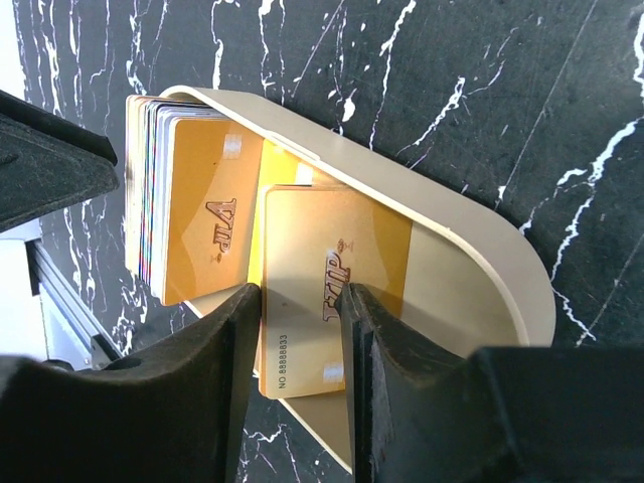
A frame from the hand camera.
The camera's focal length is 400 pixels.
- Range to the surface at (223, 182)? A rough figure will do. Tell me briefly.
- Close to 17 cm.
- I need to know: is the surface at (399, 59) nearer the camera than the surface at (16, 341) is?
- Yes.
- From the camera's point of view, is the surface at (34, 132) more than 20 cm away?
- No.
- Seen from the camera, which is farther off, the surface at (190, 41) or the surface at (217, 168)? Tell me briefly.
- It's the surface at (190, 41).
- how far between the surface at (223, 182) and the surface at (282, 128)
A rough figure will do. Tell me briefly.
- 4 cm or so.
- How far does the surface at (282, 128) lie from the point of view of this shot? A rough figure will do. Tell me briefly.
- The camera is 14 cm from the surface at (282, 128).
